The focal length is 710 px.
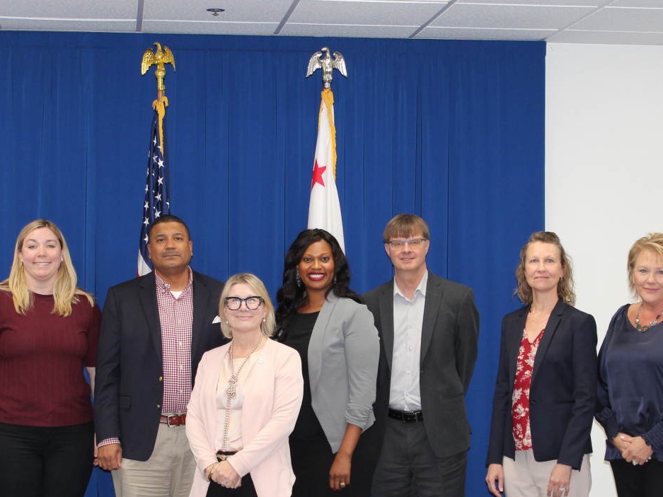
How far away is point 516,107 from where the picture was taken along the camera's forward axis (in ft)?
14.5

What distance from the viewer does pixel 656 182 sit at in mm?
4631

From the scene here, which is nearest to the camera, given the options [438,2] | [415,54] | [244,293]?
[244,293]

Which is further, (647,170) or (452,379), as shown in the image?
(647,170)

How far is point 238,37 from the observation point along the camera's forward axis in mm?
4175

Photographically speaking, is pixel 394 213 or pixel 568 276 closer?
pixel 568 276

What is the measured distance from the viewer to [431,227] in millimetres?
4279

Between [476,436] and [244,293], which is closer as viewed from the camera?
[244,293]

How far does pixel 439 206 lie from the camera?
14.1ft

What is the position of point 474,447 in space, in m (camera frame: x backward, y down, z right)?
(-4.20, 1.17, 0.84)

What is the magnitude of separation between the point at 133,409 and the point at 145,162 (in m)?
1.61

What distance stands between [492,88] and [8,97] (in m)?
2.84

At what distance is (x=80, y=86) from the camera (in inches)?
157

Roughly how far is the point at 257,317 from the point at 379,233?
1616mm

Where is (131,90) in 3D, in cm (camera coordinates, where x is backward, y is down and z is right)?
(-404, -91, -116)

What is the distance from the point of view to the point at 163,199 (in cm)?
386

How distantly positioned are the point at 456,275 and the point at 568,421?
1393mm

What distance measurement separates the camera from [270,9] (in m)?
3.72

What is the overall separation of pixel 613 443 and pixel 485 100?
219cm

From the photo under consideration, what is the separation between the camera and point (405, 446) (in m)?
3.14

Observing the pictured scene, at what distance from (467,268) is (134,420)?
2.20 meters

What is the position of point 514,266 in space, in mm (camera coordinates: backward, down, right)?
(-4348, 113, 1100)

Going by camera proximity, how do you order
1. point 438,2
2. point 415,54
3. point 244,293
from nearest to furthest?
point 244,293 < point 438,2 < point 415,54
